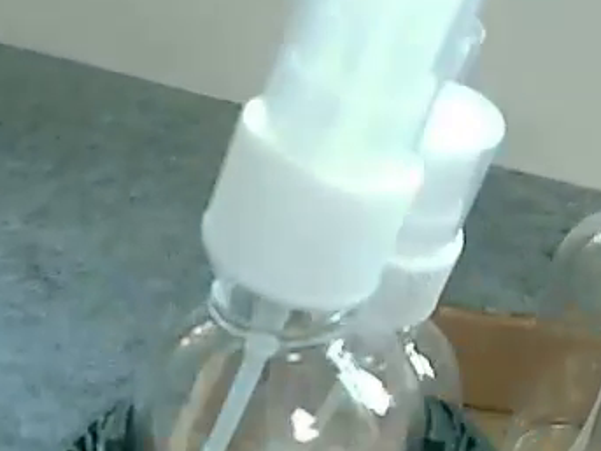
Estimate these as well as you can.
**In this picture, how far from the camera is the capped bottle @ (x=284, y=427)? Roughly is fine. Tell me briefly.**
The capped bottle @ (x=284, y=427) sits about 104 millimetres away.

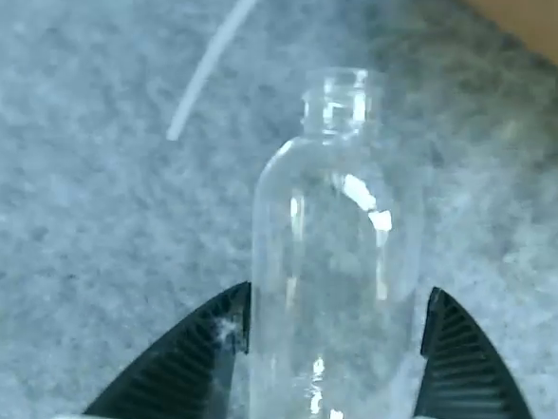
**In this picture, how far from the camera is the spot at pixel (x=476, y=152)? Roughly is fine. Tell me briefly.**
The spot at pixel (x=476, y=152) sits about 121 millimetres away.

